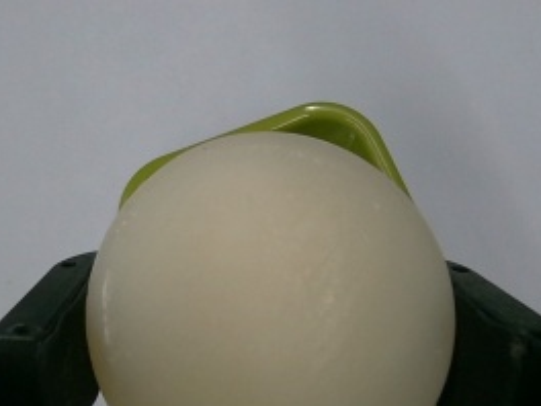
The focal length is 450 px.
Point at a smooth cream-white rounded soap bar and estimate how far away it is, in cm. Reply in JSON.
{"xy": [271, 304], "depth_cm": 7.0}
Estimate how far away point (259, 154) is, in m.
0.075
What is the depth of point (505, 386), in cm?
6.8
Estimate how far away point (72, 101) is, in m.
0.202
